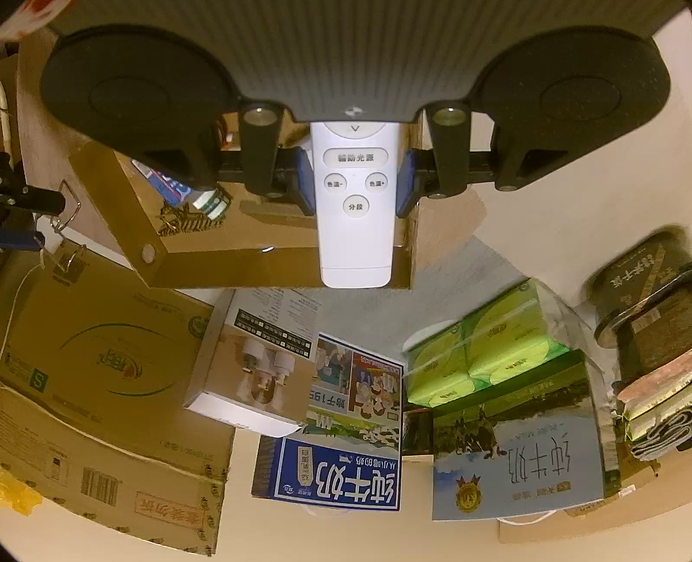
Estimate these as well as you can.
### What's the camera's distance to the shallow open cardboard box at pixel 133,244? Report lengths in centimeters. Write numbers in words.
Thirty-three centimetres.

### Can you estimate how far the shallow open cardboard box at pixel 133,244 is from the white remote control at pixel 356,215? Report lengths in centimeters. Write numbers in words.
Thirty-three centimetres.

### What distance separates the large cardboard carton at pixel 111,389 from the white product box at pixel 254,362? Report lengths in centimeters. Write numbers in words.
Twenty-three centimetres.

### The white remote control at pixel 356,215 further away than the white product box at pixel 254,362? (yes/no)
No.

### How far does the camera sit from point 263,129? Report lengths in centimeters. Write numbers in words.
Six centimetres.

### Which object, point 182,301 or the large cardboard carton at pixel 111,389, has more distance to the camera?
Point 182,301.

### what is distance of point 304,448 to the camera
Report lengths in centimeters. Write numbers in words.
Forty-two centimetres.

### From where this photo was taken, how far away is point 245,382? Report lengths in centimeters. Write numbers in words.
Thirty-four centimetres.

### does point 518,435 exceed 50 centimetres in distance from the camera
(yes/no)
No.

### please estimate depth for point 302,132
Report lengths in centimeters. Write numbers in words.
Twenty-six centimetres.

